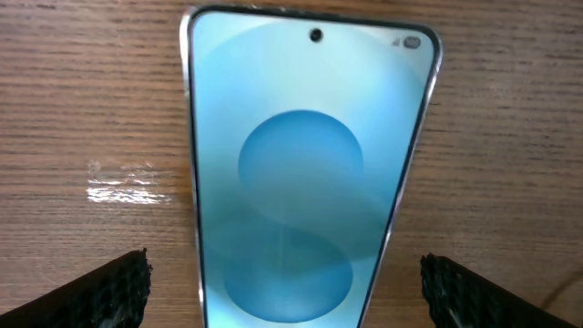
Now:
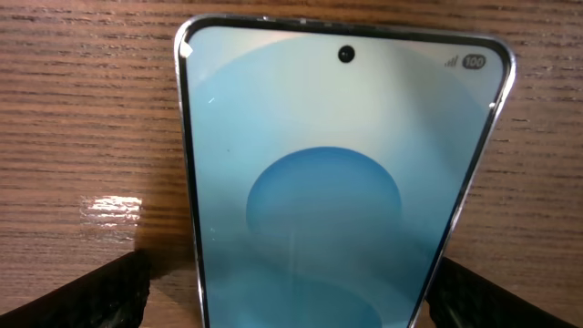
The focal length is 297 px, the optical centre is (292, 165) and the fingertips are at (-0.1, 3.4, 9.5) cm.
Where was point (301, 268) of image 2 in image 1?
[279, 218]
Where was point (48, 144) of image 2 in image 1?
[63, 113]
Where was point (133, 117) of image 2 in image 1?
[136, 88]
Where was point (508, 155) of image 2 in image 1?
[442, 116]
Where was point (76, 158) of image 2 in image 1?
[87, 126]
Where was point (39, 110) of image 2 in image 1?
[56, 84]
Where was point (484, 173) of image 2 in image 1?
[425, 132]
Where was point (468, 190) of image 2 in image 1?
[415, 148]
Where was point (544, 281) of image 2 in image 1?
[483, 229]
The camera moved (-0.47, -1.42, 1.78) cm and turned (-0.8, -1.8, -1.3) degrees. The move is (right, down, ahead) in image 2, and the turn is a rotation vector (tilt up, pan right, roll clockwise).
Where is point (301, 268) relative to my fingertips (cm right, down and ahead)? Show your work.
Match in image 1: (279, 218)
Lens distortion: small
Without the rotation = (279, 218) rotated by (0.8, 1.8, 1.3) degrees = (287, 213)
Parallax in y = 213 - 268 = -55 px
Pixels from centre = 213 - 165 = 48 px
Depth = (focal length * move down - pixels from centre * move ahead) / parallax = (297 * (-1.42) - 48 * 1.78) / (-55) = (-421.74 - 85.44) / (-55) = -507.18 / (-55) = 9.2 cm
Right of the camera = (x - centre x) * depth / focal length = (301 - 292) * 9.2 / 297 = 0.3 cm
Down from the camera = (y - centre y) * depth / focal length = (268 - 165) * 9.2 / 297 = 3.2 cm
From the fingertips = (right, down, depth) - fingertips = (0.3, 3.2, 9.2) - (-0.1, 3.4, 9.5) = (0.4, -0.2, -0.3) cm
Would closing now pinch that exact spot? yes
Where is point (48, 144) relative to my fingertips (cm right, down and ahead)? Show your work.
Match in image 1: (63, 113)
Lens distortion: small
Without the rotation = (63, 113) rotated by (0.8, 1.8, 1.3) degrees = (78, 105)
Parallax in y = 105 - 144 = -39 px
Pixels from centre = 105 - 165 = -60 px
Depth = (focal length * move down - pixels from centre * move ahead) / parallax = (297 * (-1.42) - (-60) * 1.78) / (-39) = (-421.74 - (-106.8)) / (-39) = -314.94 / (-39) = 8.1 cm
Right of the camera = (x - centre x) * depth / focal length = (48 - 292) * 8.1 / 297 = -6.7 cm
Down from the camera = (y - centre y) * depth / focal length = (144 - 165) * 8.1 / 297 = -0.6 cm
From the fingertips = (right, down, depth) - fingertips = (-6.7, -0.6, 8.1) - (-0.1, 3.4, 9.5) = (-6.6, -4.0, -1.4) cm
Would closing now pinch that exact spot? no
